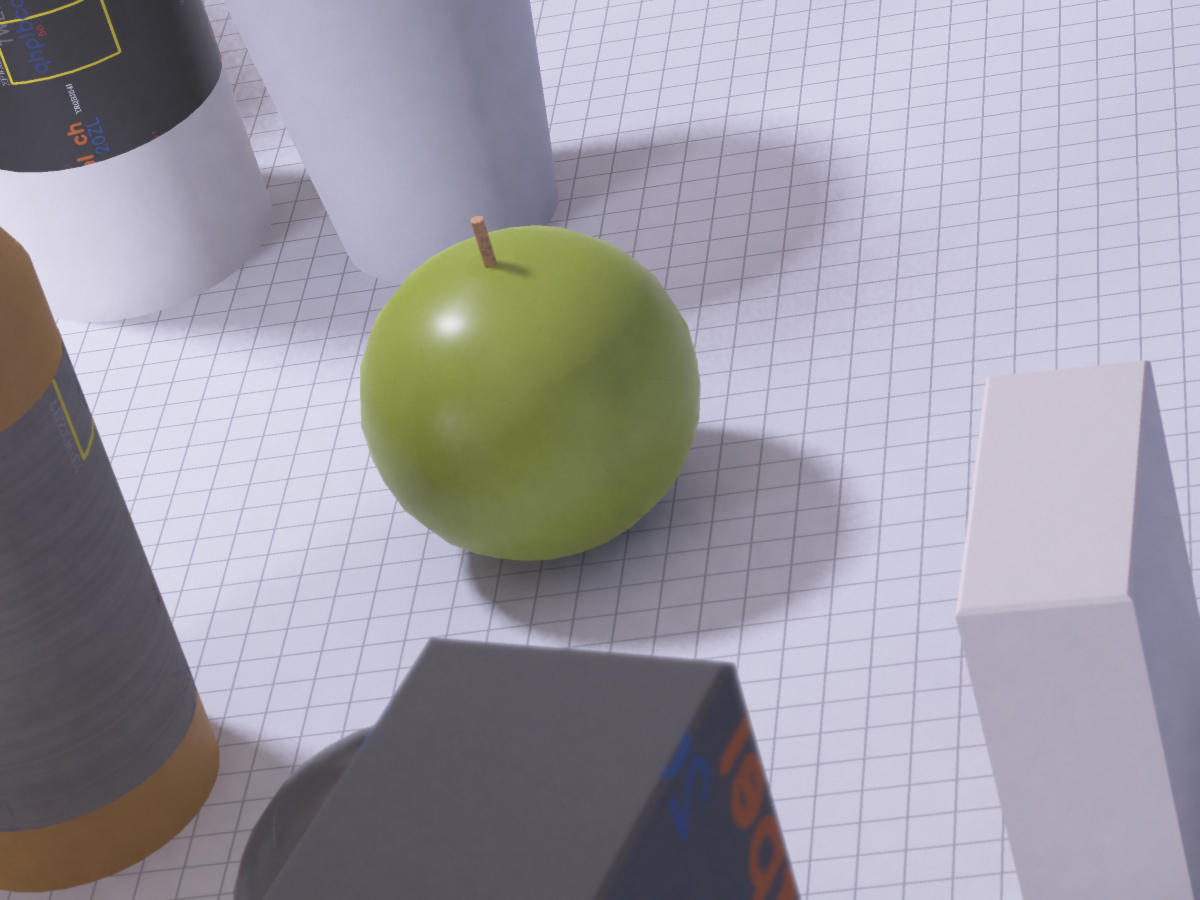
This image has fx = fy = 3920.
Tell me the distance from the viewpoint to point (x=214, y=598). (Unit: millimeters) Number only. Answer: 775
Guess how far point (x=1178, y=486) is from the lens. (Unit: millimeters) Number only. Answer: 730
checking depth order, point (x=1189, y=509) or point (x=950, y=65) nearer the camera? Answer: point (x=1189, y=509)
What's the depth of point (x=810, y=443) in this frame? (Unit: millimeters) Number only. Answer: 769
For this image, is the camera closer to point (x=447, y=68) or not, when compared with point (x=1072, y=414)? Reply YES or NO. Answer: NO
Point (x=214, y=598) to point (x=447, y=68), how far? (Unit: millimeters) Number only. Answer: 124
